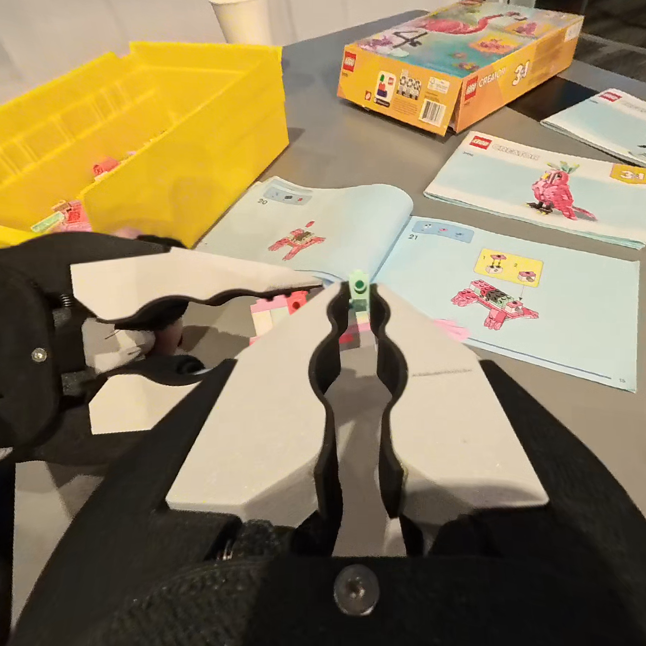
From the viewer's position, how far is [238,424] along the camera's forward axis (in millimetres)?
81

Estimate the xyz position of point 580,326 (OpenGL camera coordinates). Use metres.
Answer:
(0.185, -0.002, -0.259)

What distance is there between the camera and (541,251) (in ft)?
1.014

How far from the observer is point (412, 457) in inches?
2.78

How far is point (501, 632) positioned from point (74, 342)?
186 mm

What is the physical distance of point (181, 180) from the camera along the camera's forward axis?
34.5cm

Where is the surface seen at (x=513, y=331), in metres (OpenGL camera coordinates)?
(0.139, -0.006, -0.266)

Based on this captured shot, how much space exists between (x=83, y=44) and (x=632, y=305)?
299.3cm

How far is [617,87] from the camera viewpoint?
0.471m

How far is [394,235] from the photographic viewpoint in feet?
1.099

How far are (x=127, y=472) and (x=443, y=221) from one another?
333 mm

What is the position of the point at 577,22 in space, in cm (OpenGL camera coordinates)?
(34.0, 39.8, -48.0)

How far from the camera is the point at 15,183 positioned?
41.7cm

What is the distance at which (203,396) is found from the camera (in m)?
0.089

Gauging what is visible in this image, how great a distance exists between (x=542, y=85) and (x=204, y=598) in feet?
2.149

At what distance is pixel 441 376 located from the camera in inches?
3.46
